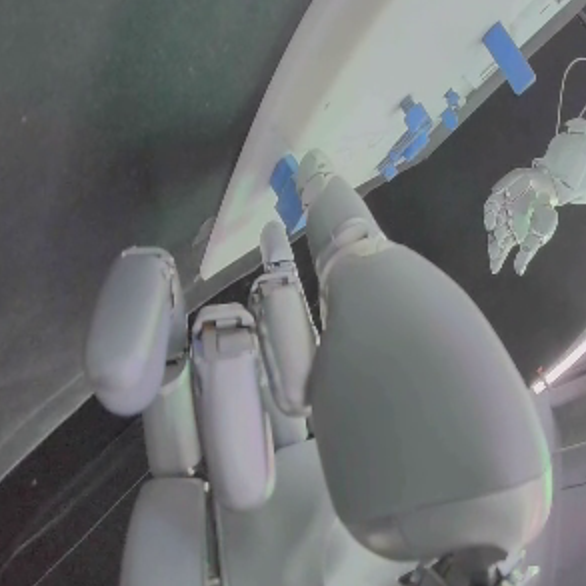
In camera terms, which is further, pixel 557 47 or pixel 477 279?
pixel 477 279

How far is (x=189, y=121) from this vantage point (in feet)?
0.23

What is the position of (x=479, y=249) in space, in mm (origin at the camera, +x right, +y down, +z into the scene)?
(767, -144, 930)

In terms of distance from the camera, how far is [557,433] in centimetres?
171.1

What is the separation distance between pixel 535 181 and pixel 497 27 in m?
0.27

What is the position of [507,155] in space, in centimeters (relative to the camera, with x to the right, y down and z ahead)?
(85.7, -45.8, 80.3)

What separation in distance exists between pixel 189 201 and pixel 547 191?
407mm

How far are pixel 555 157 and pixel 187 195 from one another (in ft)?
1.42

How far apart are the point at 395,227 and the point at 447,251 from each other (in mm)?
240

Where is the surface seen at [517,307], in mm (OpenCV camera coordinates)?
(955, 62, 890)

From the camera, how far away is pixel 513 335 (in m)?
0.92

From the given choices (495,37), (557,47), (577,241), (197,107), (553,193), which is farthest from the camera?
(577,241)

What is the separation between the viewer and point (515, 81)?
0.10 meters

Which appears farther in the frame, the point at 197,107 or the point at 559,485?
the point at 559,485

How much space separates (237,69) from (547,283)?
1.32 metres

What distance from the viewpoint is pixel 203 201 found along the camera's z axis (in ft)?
0.37

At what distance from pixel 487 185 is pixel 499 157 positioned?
115mm

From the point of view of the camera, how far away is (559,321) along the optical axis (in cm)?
80.3

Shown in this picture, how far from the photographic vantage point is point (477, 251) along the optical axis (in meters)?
0.94

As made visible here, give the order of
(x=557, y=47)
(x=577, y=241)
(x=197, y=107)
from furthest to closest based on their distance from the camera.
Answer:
1. (x=577, y=241)
2. (x=557, y=47)
3. (x=197, y=107)

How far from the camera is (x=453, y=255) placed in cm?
98.5

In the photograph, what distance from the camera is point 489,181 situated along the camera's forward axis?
2.807ft

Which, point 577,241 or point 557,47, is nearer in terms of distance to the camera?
point 557,47
